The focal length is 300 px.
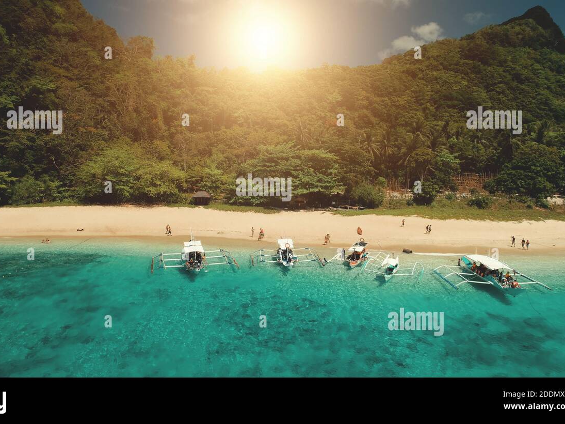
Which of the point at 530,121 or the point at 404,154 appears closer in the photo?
the point at 404,154

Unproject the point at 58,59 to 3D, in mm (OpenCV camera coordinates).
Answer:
(-50667, -34428, 63716)

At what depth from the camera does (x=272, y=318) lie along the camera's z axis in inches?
823

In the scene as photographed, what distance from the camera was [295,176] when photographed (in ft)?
160

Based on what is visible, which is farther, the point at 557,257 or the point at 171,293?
the point at 557,257

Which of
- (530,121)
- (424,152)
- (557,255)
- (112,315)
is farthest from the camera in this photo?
(530,121)

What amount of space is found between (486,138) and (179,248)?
66.3 metres

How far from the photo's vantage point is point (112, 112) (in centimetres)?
6568

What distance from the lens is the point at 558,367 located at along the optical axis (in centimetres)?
1723

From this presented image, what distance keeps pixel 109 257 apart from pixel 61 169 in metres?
31.8

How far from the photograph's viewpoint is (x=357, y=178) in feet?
170

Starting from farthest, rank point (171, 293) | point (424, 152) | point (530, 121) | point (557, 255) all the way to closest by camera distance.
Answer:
point (530, 121), point (424, 152), point (557, 255), point (171, 293)

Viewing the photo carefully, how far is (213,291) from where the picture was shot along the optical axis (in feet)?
81.0

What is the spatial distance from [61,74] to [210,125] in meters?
33.4

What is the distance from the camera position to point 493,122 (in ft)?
245

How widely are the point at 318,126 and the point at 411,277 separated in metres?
52.0

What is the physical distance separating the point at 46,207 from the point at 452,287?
176ft

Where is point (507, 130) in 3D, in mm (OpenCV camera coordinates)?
(46283, -16740, 64548)

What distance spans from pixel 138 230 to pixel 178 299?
20.8 m

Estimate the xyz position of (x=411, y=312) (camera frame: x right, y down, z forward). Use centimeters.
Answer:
(930, 732, 2228)

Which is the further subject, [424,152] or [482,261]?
[424,152]

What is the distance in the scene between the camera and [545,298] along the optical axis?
25159 mm

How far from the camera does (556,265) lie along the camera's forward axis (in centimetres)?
3241
